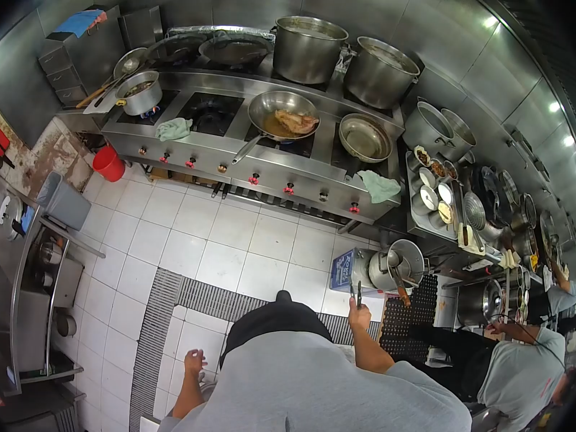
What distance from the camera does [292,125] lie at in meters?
0.944

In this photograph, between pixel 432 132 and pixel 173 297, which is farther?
pixel 173 297

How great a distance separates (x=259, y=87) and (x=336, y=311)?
1534 mm

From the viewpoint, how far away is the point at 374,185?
3.092 ft

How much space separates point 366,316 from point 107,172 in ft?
6.760

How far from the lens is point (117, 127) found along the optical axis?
3.183 feet

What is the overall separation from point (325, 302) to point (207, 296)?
83.2 centimetres

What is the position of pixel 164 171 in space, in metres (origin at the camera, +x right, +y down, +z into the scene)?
(-0.917, -0.346, 1.445)

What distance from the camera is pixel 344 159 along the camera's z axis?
3.401ft

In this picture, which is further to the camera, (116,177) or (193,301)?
(116,177)

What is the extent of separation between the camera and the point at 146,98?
0.851 metres

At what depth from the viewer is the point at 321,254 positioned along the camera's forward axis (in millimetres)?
1622

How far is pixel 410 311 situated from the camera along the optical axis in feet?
5.070

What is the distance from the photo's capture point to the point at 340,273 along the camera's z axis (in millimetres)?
1393

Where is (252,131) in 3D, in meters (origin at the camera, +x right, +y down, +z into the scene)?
(-0.157, -0.387, 0.954)

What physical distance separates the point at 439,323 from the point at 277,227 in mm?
1740

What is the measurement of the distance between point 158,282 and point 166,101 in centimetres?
121.5

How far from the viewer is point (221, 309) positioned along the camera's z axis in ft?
4.507

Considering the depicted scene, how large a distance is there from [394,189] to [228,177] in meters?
0.850

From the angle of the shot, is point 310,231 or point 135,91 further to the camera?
point 310,231

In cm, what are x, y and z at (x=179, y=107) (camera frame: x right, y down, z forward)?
(-57.8, -60.1, 99.1)
